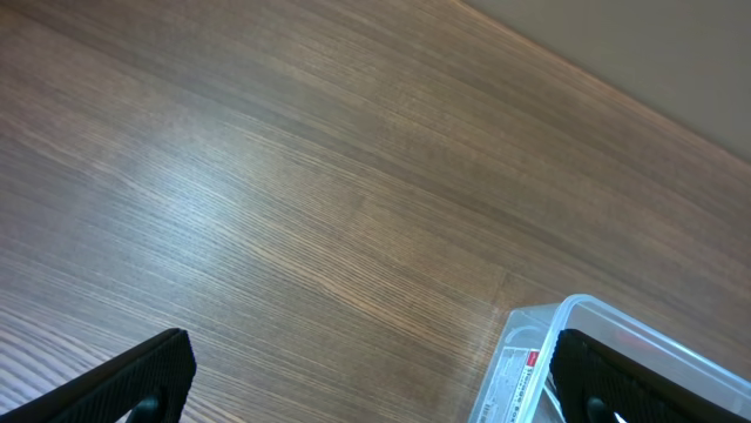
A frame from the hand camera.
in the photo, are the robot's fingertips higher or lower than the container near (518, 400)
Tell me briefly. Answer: The robot's fingertips are higher in the photo.
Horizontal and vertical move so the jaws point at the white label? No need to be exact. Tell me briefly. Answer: That's 116 mm right and 170 mm down.
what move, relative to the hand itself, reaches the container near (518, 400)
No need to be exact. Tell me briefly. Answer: 105 mm right, 173 mm down and 119 mm forward.
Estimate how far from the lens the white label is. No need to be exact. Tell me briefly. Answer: Roughly 308 mm from the viewpoint.
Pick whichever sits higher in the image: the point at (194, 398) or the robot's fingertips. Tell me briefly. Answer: In the image, the robot's fingertips appear higher than the point at (194, 398).
